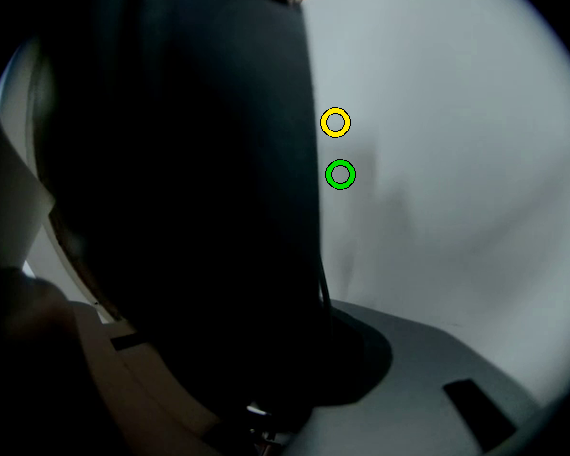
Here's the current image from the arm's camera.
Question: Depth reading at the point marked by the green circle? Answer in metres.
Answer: 0.213 m

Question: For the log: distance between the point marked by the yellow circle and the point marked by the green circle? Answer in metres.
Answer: 0.086 m

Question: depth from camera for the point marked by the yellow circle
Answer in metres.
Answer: 0.196 m

